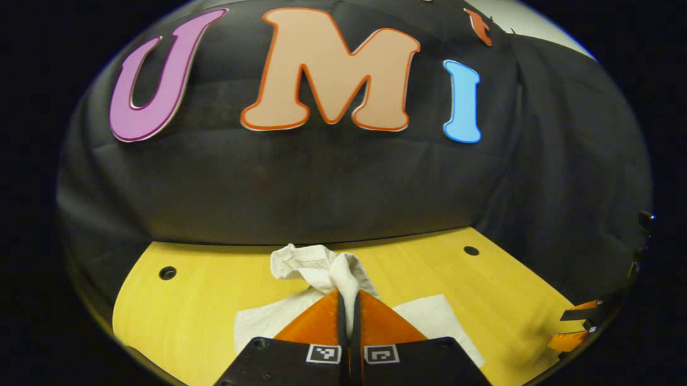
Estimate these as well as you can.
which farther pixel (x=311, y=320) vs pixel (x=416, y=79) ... pixel (x=416, y=79)
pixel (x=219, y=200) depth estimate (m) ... 0.38
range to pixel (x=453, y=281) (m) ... 0.40
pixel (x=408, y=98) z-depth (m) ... 0.39
